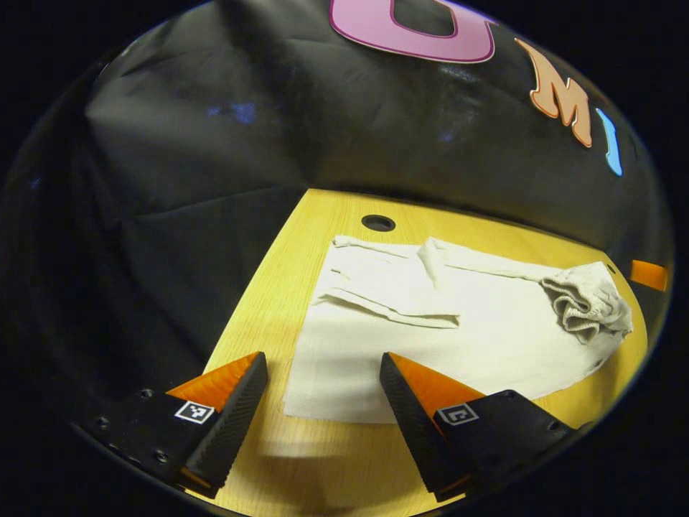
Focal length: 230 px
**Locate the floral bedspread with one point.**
not in the image

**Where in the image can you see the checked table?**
checked table not visible

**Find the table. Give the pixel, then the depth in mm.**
(272, 302), 203 millimeters

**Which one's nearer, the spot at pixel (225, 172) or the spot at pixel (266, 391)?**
spot at pixel (266, 391)

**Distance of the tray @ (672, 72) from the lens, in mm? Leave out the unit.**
not in view

